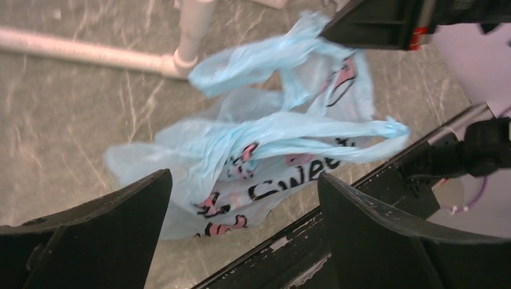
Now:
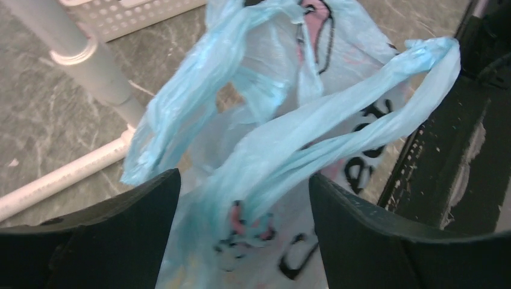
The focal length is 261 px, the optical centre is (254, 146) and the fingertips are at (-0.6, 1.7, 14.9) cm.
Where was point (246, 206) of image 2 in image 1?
[258, 148]
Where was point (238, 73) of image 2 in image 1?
[291, 70]
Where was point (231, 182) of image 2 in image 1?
[258, 131]
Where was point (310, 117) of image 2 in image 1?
[318, 124]
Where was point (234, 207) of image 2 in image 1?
[253, 145]
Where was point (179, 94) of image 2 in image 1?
[261, 55]
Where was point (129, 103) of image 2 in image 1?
[196, 41]
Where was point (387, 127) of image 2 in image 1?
[352, 153]
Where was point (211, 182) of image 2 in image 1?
[248, 124]
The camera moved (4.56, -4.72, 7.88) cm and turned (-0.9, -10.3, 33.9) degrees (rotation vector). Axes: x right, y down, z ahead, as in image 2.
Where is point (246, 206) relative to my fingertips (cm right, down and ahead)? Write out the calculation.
Same point in image 1: (258, 148)
Lens distortion: small
Corrected for the turn = (258, 148) rotated by (0.9, 10.3, -33.9) degrees = (302, 128)
Shift in y = 128 − 206 = -78 px
Pixels from centre = 128 − 146 = -18 px
Depth = (focal length × move down − pixels from centre × move ahead) / shift = (261 × (-4.72) − (-18) × 7.88) / (-78) = (-1231.92 − (-141.84)) / (-78) = -1090.08 / (-78) = 14.0 cm
Right of the camera = (x − centre x) × depth / focal length = (246 − 254) × 14.0 / 261 = -0.4 cm
Down from the camera = (y − centre y) × depth / focal length = (206 − 146) × 14.0 / 261 = 3.2 cm
From the fingertips = (right, down, depth) − fingertips = (-0.4, 3.2, 14.0) − (-0.6, 1.7, 14.9) = (0.2, 1.5, -0.9) cm
Between the fingers? yes
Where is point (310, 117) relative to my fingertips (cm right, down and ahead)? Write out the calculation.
Same point in image 1: (318, 124)
Lens distortion: small
Corrected for the turn = (318, 124) rotated by (0.9, 10.3, -33.9) degrees = (342, 71)
Shift in y = 71 − 117 = -46 px
Pixels from centre = 71 − 146 = -75 px
Depth = (focal length × move down − pixels from centre × move ahead) / shift = (261 × (-4.72) − (-75) × 7.88) / (-46) = (-1231.92 − (-591)) / (-46) = -640.92 / (-46) = 13.9 cm
Right of the camera = (x − centre x) × depth / focal length = (310 − 254) × 13.9 / 261 = 3.0 cm
Down from the camera = (y − centre y) × depth / focal length = (117 − 146) × 13.9 / 261 = -1.5 cm
From the fingertips = (right, down, depth) − fingertips = (3.0, -1.5, 13.9) − (-0.6, 1.7, 14.9) = (3.6, -3.2, -1.0) cm
Between the fingers? no
